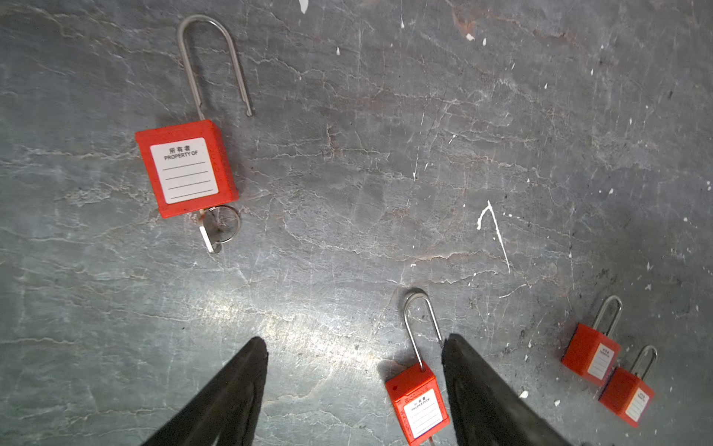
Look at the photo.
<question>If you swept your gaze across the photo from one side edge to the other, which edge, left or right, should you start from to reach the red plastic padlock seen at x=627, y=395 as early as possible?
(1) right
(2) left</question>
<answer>1</answer>
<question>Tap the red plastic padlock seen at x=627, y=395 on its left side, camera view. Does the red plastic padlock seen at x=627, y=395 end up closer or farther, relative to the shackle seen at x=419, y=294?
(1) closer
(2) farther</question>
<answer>2</answer>
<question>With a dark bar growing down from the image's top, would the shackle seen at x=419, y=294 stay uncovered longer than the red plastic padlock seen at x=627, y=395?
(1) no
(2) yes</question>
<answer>1</answer>
